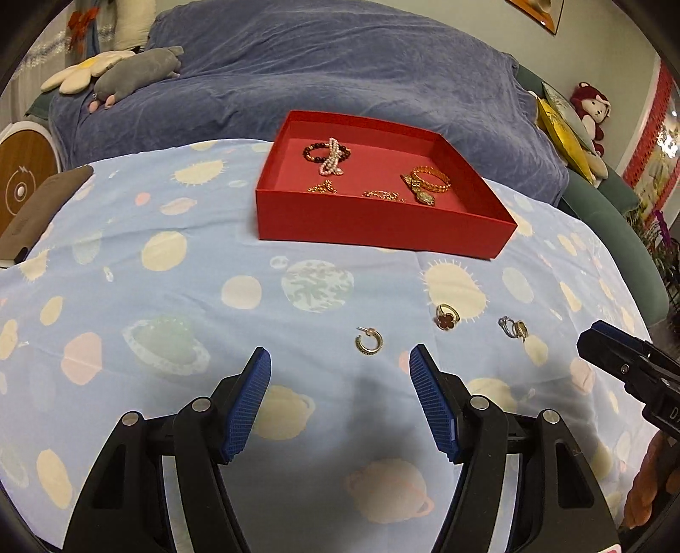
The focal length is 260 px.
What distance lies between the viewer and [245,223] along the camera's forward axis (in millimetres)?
220

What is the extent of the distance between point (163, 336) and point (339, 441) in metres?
0.129

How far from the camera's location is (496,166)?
2.514 feet

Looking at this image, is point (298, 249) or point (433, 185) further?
point (433, 185)

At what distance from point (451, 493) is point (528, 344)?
15.0 cm

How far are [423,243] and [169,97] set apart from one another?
88.8 cm

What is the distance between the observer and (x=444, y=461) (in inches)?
4.97

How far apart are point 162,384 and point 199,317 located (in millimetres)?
53

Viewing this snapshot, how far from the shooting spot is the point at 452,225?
21.0cm

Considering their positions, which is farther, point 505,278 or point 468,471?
point 505,278

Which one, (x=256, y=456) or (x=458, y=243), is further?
(x=458, y=243)

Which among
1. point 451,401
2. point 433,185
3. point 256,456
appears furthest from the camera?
point 433,185

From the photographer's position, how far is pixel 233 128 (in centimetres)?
63.0

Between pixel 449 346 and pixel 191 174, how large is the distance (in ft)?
1.060

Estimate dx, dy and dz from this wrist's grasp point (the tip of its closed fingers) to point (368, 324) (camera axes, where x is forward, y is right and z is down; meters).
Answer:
(0.049, 0.019, -0.008)

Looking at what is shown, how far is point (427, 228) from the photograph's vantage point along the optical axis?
21.3 centimetres

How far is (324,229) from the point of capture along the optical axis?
0.682ft

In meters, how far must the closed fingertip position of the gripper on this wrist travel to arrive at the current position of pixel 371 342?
0.046

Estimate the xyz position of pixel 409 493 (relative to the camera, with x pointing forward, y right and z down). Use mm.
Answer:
(112, 38, 118)

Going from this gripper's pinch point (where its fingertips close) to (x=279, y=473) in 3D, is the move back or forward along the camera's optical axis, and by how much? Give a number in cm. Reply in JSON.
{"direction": "back", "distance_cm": 1.9}

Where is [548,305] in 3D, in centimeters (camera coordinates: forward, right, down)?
(23.0, 23.4, 2.2)

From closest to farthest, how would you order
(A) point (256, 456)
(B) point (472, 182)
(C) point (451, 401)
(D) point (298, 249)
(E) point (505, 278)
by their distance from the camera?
(C) point (451, 401)
(A) point (256, 456)
(D) point (298, 249)
(E) point (505, 278)
(B) point (472, 182)

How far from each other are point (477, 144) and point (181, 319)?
3.143ft

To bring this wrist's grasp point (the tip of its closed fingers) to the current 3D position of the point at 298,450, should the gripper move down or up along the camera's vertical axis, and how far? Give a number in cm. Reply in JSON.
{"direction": "down", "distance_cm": 5.4}

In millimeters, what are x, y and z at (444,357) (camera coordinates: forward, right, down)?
(173, 74, 51)

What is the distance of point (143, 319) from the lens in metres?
0.147

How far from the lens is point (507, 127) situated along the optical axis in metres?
0.825
